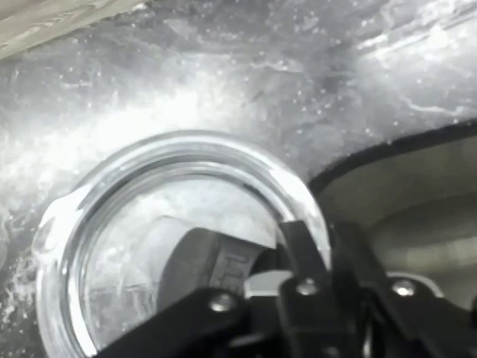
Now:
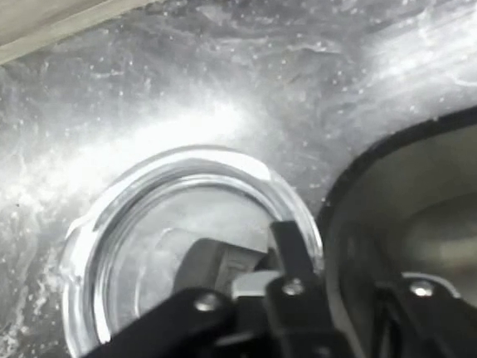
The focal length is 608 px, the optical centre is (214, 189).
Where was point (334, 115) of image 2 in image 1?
[293, 134]
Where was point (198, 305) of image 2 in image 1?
on the gripper
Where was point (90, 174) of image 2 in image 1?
[58, 184]
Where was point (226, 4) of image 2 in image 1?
[193, 18]
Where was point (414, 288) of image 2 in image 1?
on the gripper
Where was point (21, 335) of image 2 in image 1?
out of view
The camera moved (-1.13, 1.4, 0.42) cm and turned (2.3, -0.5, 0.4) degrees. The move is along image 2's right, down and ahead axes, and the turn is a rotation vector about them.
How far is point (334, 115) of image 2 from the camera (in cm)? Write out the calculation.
Same point in image 1: (293, 134)
Lens distortion: small
Without the rotation = (293, 134) rotated by (-2.3, 0.5, -0.4) degrees = (298, 158)
Parallax in y = 158 - 115 = 43 px
Pixels from centre = 158 - 189 = -31 px
Depth = (focal length * move down - pixels from centre * move ahead) / parallax = (608 * 1.4 - (-31) * 0.42) / 43 = (851.2 - (-13.02)) / 43 = 864.22 / 43 = 20.1 cm
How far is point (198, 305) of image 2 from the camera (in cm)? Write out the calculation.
Same point in image 1: it moves with the camera, so can't triangulate
Depth by eye ~ 11.9 cm
